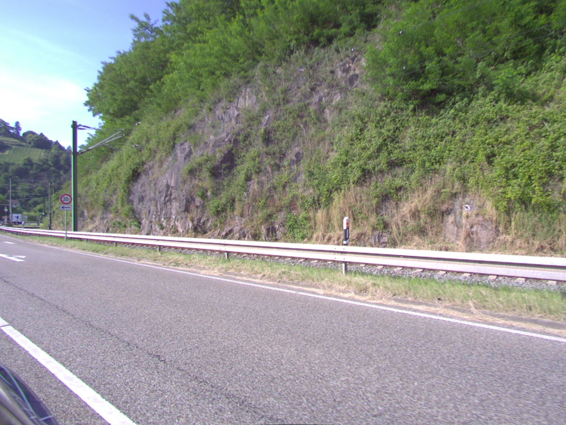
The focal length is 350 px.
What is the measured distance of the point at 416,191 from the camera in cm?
1512

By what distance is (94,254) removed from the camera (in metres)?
15.0

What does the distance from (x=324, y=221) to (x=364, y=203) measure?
240 centimetres

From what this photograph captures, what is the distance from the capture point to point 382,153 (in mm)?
16142

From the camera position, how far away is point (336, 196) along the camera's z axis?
1704cm

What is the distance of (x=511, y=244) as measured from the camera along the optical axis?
1204cm

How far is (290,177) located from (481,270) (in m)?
15.5

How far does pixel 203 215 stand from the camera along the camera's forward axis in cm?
2471

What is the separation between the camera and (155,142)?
3198 cm

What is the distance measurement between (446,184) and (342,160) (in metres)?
5.03

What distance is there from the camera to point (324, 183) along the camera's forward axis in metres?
17.5

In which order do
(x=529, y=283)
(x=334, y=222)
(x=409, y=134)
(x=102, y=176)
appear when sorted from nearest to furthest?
(x=529, y=283), (x=409, y=134), (x=334, y=222), (x=102, y=176)

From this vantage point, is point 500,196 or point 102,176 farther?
point 102,176

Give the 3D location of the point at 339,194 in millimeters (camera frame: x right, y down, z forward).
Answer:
(2744, -857, 16890)

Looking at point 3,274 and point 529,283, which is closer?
point 529,283

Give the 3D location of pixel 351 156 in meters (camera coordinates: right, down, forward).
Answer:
(3.36, -2.65, 17.16)

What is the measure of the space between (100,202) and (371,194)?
3149cm

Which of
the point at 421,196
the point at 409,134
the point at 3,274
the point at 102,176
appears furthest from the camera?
the point at 102,176

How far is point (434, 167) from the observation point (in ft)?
47.9

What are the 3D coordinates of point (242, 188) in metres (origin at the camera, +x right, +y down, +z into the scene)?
(-2.50, -1.44, 22.06)

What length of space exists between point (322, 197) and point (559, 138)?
9618mm

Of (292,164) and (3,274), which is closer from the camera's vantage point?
(3,274)

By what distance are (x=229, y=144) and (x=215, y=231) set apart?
568 cm
